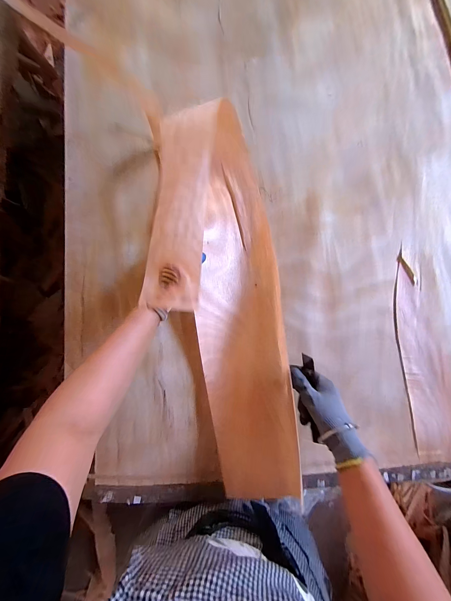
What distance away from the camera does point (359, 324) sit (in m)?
0.509

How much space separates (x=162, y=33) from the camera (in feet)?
2.192

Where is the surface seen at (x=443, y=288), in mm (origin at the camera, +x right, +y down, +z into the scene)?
(459, -25, 514)

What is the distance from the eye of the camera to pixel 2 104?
3.720ft

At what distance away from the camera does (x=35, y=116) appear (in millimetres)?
1299

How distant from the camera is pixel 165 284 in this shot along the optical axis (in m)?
0.386

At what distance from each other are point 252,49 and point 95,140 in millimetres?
464

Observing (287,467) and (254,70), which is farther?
(254,70)

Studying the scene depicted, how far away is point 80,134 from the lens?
0.620 metres

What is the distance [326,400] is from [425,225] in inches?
17.96

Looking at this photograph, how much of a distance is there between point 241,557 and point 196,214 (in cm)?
43.4

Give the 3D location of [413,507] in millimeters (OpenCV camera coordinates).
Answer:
(879, 965, 1140)

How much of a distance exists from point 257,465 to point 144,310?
0.333 m

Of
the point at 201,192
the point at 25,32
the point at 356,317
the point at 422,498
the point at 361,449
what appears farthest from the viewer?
the point at 25,32

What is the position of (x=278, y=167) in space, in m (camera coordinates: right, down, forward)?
(0.123, -0.310, 0.568)

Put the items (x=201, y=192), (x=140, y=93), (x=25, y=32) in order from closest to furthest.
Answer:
(x=201, y=192)
(x=140, y=93)
(x=25, y=32)

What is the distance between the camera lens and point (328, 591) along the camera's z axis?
1.545 feet

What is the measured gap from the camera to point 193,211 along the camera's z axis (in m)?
0.399

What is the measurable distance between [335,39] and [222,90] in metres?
0.334

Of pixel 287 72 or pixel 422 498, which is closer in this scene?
pixel 287 72

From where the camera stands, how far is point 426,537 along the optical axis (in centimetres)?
109.5

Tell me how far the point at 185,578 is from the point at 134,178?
0.678 metres

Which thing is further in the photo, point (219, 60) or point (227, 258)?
point (219, 60)
